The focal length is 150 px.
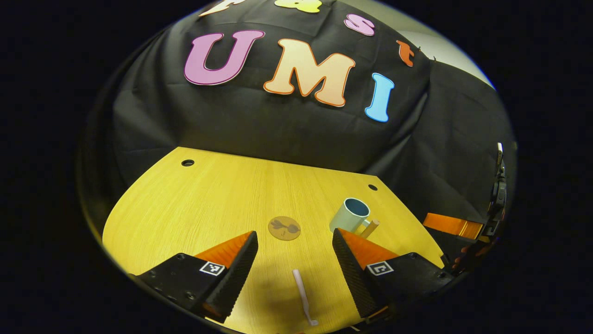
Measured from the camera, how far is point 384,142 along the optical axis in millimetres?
713

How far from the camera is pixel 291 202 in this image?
0.47 m

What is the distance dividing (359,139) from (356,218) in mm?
508

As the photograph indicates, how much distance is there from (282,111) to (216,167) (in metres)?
0.36

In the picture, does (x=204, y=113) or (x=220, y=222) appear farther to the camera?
(x=204, y=113)

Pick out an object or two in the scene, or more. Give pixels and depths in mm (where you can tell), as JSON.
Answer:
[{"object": "pale toothbrush", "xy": [303, 297]}, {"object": "light blue cup", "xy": [350, 216], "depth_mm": 323}, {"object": "wooden desk", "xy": [222, 195], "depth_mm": 409}, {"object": "round brown coaster", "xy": [284, 228], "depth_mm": 363}]

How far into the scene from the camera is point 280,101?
521 mm

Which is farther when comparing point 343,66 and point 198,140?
point 198,140

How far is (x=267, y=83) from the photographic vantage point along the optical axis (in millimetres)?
461

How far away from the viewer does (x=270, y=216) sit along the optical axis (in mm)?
392

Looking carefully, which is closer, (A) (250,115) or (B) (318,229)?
(B) (318,229)

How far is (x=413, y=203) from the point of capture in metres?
0.66

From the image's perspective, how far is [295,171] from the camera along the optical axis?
2.156 feet

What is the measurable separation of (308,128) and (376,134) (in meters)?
0.37

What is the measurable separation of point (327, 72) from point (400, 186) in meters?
0.84

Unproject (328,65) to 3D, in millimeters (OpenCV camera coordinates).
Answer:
(129, -475, 444)

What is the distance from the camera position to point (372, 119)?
2.045ft

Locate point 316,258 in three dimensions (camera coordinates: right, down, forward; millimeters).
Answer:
(48, 241, 298)
